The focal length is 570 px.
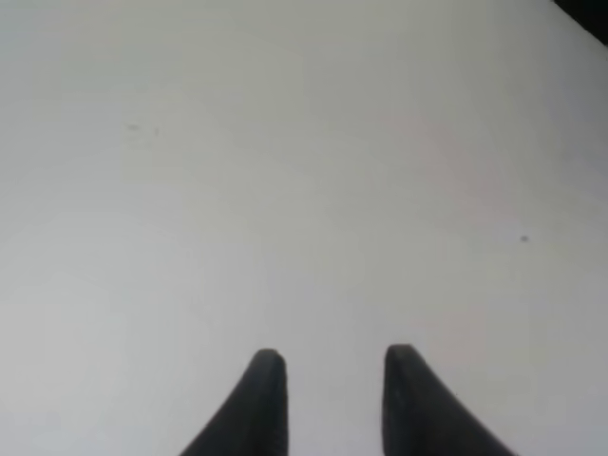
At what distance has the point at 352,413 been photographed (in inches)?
9.84

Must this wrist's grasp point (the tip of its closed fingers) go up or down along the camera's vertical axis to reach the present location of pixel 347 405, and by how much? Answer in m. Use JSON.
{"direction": "down", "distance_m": 0.045}

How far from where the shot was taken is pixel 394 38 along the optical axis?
0.21 m

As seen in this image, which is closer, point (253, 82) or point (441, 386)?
point (441, 386)

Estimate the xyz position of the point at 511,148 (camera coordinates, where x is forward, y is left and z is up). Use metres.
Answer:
(0.212, -0.074, 0.030)

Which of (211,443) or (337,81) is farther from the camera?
(337,81)

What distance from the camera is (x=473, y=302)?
0.23 m

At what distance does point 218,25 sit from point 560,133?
131 millimetres

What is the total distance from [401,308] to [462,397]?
0.05m

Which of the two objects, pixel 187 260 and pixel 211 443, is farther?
pixel 187 260

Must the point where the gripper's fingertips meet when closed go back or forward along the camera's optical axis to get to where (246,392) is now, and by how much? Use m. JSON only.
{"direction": "back", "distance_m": 0.024}

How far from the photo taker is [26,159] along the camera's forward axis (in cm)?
23.9

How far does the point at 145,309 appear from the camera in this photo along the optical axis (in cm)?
24.9

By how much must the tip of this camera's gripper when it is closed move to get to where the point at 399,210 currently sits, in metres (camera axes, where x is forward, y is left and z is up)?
(0.100, -0.032, 0.038)

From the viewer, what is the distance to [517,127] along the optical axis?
21.0cm

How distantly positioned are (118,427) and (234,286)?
90 millimetres

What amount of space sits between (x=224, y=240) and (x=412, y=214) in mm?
77

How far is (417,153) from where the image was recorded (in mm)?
217

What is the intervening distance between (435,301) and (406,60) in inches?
3.69

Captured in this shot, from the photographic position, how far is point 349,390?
247mm

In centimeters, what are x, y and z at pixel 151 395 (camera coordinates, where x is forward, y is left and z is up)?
(25.9, 7.1, -7.3)

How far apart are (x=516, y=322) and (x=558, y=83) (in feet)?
0.30

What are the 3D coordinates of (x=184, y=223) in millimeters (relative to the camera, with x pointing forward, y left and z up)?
(237, 51, 3)

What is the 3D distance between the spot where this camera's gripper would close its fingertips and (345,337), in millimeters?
118

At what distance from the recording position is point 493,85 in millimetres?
208
